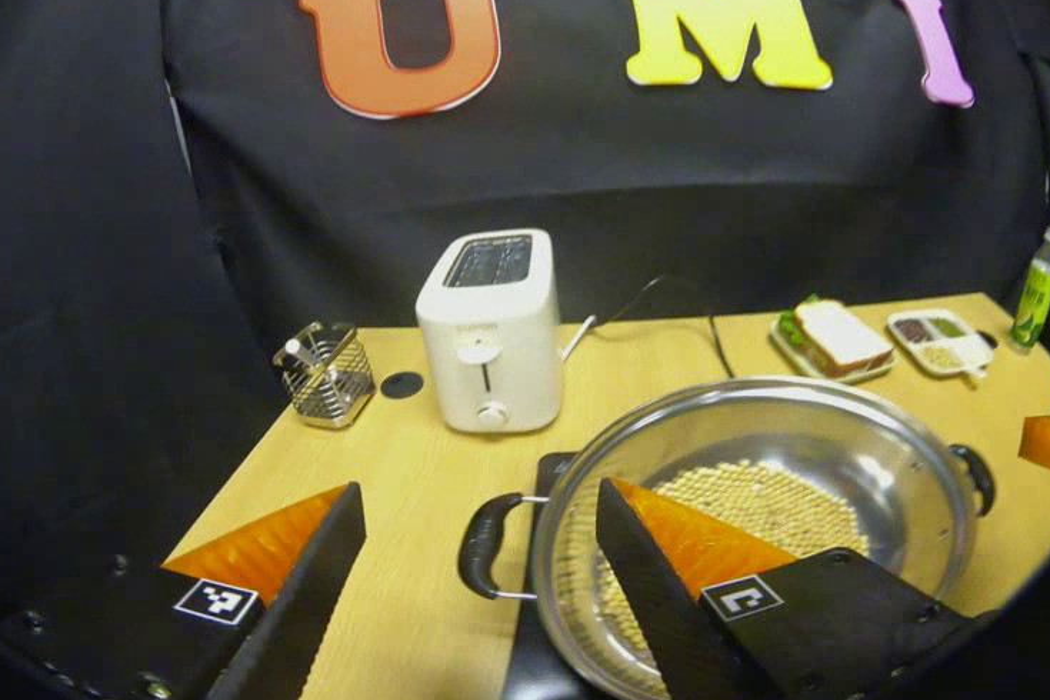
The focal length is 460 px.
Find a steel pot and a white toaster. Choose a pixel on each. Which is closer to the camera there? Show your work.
Steel pot: at (833, 449), depth ≈ 24.3 cm
White toaster: at (493, 327), depth ≈ 37.7 cm
Depths: 24.3 < 37.7
Answer: steel pot
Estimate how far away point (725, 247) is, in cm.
60.4
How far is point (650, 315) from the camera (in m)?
0.660
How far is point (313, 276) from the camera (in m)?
0.703
